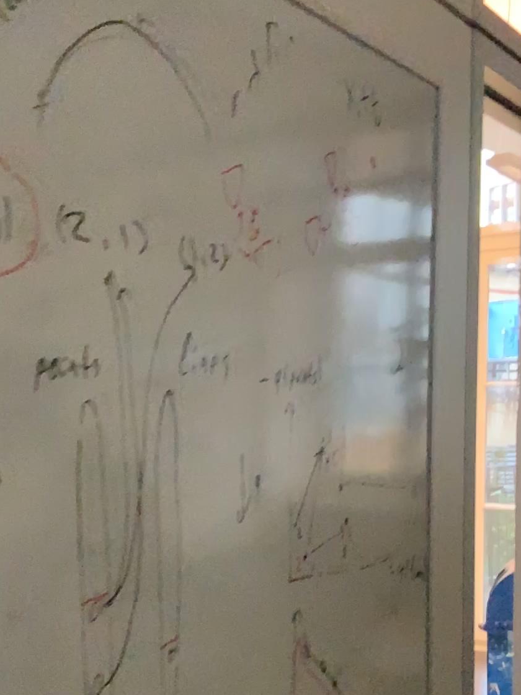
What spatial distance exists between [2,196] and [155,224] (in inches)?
5.9

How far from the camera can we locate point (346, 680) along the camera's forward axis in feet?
3.19

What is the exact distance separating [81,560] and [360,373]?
0.43 m

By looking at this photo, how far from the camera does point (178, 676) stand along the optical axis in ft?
2.44

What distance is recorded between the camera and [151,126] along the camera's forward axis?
28.7 inches

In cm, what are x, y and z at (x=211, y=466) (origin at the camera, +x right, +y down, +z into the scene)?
(-4, 9, 79)

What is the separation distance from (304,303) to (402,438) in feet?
0.79

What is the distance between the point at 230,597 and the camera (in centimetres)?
80

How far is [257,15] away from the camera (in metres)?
0.86

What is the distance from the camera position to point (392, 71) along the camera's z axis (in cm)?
108

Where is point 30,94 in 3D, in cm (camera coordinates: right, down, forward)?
(-14, -16, 63)

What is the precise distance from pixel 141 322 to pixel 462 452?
641 millimetres

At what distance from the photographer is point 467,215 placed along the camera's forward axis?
1218mm

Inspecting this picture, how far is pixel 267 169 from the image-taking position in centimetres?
86

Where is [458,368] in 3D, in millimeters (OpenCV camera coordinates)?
(240, 27, 1233)

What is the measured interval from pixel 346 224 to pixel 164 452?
357 mm

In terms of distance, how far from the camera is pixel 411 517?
1.09 metres
